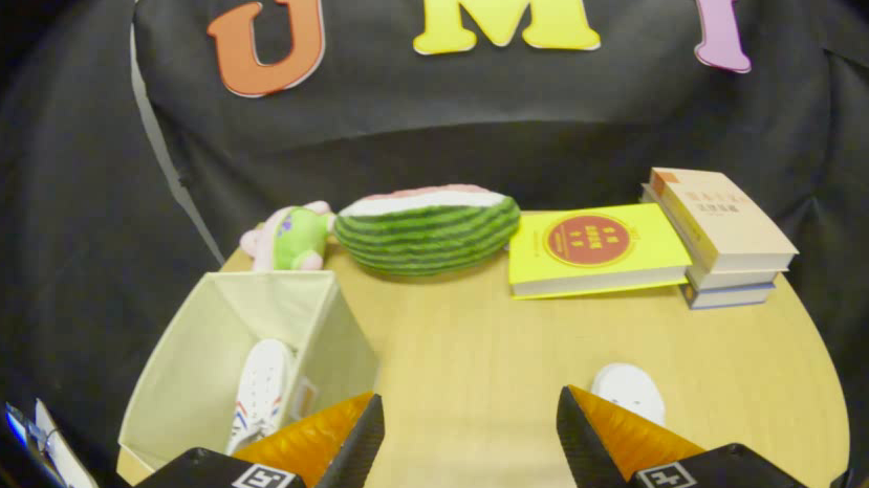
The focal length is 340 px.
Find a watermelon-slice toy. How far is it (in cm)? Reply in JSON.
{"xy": [426, 230], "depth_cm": 45.9}
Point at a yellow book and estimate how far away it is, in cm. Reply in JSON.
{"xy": [596, 251], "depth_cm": 47.8}
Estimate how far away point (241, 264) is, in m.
0.625
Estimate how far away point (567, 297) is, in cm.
48.4
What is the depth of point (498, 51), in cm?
51.8
